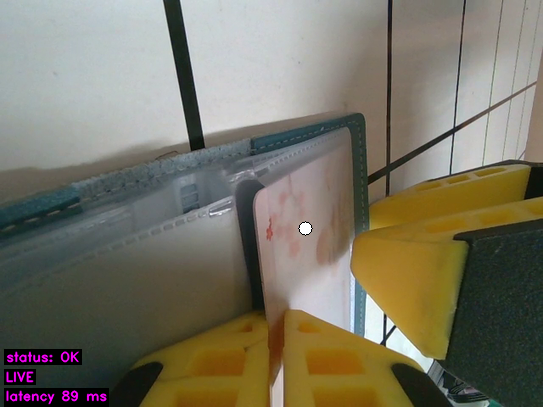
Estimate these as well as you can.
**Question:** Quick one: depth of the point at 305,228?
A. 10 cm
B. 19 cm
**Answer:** A

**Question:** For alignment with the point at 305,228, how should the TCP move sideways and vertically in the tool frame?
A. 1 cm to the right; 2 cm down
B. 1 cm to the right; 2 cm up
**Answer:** B

